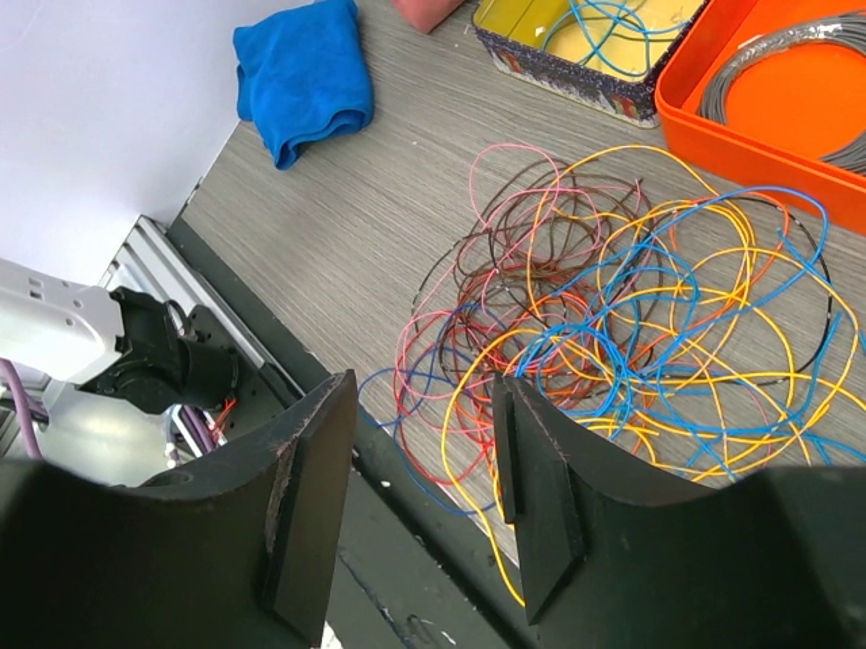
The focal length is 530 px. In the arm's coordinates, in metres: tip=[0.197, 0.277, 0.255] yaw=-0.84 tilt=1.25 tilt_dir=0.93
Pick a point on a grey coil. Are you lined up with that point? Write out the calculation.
Grey coil: at (843, 30)
Spot straight below the gripper: (612, 451)
Gap right in the image ≈ 0.168 m
Gap up in the image ≈ 0.249 m
Image right, in the arm's axes = (cos(yaw), sin(yaw)) = (cos(-0.84), sin(-0.84)) = (0.667, -0.745)
Image up, in the arm's axes = (-sin(yaw), cos(yaw)) = (0.745, 0.667)
Move = gap right · image right + gap up · image up = 0.168 · (0.667, -0.745) + 0.249 · (0.745, 0.667) = (0.298, 0.041) m
Target = tip + move = (0.197, 0.277) + (0.298, 0.041) = (0.495, 0.318) m
Length of the move = √(0.298² + 0.041²) = 0.301 m
Lined up (within 0.02 m)? 0.301 ≥ 0.02, so no
